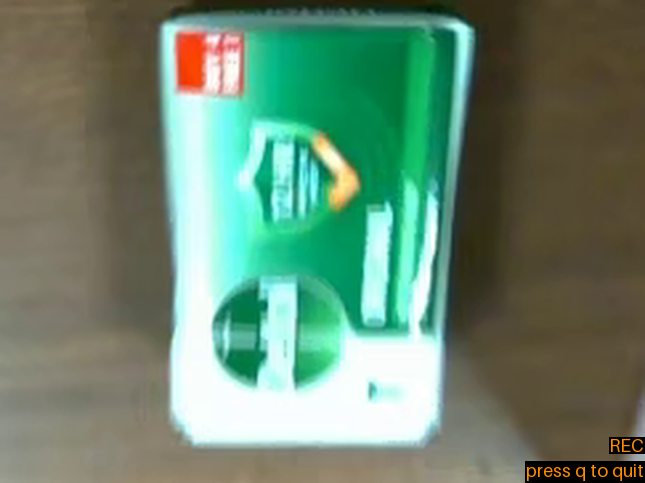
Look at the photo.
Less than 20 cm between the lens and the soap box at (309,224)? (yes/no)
yes

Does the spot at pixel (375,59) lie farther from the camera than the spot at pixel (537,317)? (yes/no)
no

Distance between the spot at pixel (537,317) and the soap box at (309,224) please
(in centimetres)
7.1

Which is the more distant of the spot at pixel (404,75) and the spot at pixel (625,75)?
spot at pixel (625,75)

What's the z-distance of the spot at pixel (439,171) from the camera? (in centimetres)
16.2

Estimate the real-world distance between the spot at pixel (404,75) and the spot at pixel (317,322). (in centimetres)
5.1

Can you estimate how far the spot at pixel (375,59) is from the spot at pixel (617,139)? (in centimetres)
6.7

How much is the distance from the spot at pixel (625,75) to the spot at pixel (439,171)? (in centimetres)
5.3

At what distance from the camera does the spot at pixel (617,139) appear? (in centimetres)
19.1

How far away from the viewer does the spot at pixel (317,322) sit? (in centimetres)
17.2

